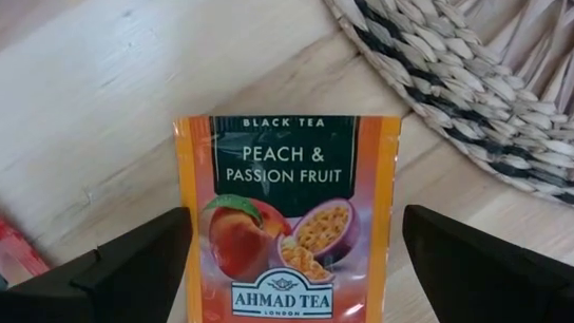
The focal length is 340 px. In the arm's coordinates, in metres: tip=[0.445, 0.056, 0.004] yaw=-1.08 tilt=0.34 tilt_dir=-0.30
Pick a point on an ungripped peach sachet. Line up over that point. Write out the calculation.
Ungripped peach sachet: pixel (285, 227)
Where the gripper would land: (299, 223)
Offset right in the image ≈ -0.006 m
Offset up in the image ≈ 0.001 m
Image right, in the arm's axes = (cos(yaw), sin(yaw)) = (cos(-1.08), sin(-1.08)) = (0.471, -0.882)
Image up, in the arm's axes = (-sin(yaw), cos(yaw)) = (0.882, 0.471)
Move = offset right × image right + offset up × image up = -0.006 × (0.471, -0.882) + 0.001 × (0.882, 0.471) = (-0.002, 0.006) m
New position = tip + move = (0.445, 0.056) + (-0.002, 0.006) = (0.443, 0.062) m
Length of the move = √((-0.002)² + 0.006²) = 0.006 m
Lined up to begin with (within 0.02 m)? 0.006 < 0.02, so yes
